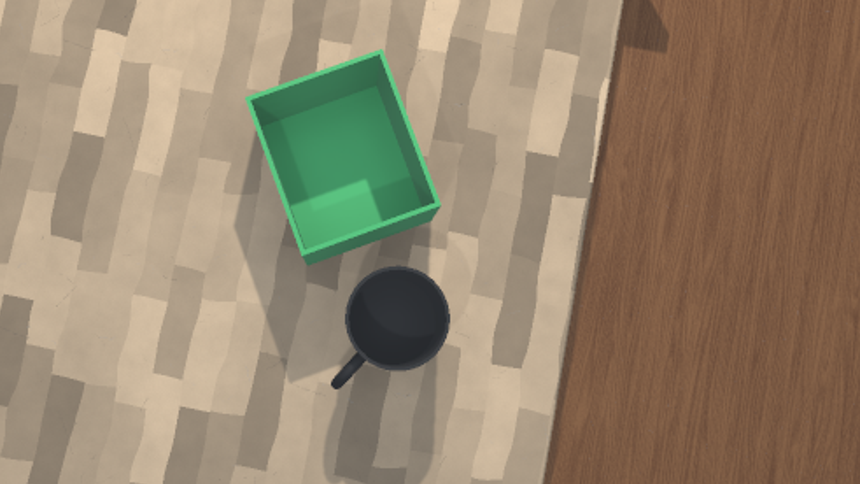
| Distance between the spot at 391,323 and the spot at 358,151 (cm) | 17 |
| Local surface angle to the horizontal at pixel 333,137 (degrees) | 0 |
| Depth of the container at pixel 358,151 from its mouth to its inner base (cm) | 10 |
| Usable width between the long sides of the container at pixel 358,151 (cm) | 12 |
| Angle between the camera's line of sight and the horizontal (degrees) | 82 |
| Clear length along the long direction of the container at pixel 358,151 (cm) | 14 |
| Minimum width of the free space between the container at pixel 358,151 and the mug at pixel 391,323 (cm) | 3 |
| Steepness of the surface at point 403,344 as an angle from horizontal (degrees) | 0 |
